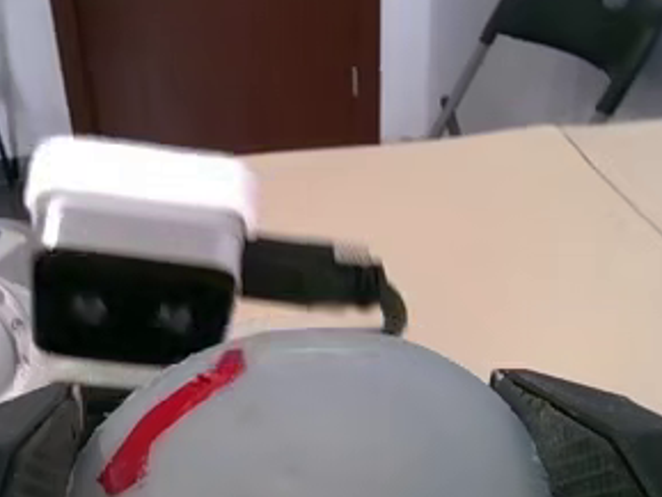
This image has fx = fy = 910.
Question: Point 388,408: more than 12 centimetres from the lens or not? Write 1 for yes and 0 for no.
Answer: 0

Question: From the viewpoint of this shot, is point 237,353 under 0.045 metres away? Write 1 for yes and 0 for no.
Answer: 0

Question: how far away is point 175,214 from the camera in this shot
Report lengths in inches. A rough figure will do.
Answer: Looks like 6 inches.

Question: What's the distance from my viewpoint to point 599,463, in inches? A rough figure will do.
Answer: It's roughly 3 inches from the lens.

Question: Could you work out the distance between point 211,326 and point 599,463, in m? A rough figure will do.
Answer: Around 0.11 metres, point to point.

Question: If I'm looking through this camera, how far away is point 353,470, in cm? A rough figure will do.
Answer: I'd estimate 9 centimetres.

